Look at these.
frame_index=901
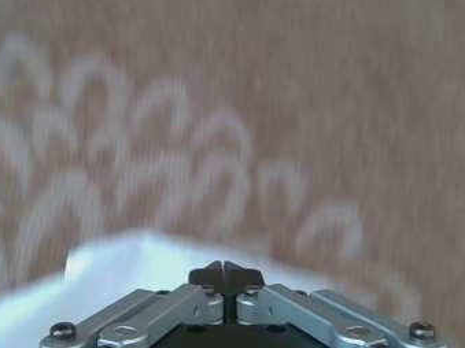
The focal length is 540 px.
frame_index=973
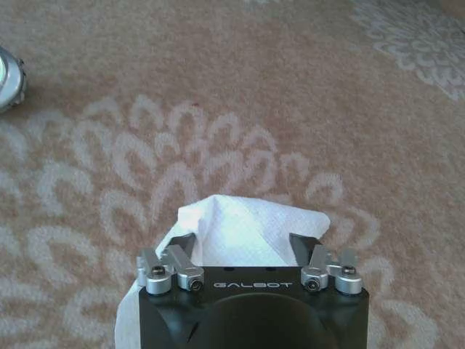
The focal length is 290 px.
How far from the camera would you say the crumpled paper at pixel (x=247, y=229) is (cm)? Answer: 22.9cm.
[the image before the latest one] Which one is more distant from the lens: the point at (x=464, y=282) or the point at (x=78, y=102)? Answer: the point at (x=464, y=282)
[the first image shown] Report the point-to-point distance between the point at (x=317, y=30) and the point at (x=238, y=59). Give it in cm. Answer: Somewhere around 9.2cm.
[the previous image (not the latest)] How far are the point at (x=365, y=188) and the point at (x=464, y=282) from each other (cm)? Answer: Around 8.5cm, point to point.
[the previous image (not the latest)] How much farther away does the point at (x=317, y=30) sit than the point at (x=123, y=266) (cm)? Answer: Around 18.7cm deeper.
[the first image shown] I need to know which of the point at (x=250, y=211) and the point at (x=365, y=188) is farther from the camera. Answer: The point at (x=365, y=188), I'd say.
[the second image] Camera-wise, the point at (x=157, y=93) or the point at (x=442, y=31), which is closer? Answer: The closer one is the point at (x=157, y=93).
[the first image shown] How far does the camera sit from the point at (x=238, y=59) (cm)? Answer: It's about 38.0cm away.
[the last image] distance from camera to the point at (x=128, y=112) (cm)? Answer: Approximately 29.6cm.
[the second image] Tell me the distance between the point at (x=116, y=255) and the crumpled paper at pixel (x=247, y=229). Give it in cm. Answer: My estimate is 10.3cm.
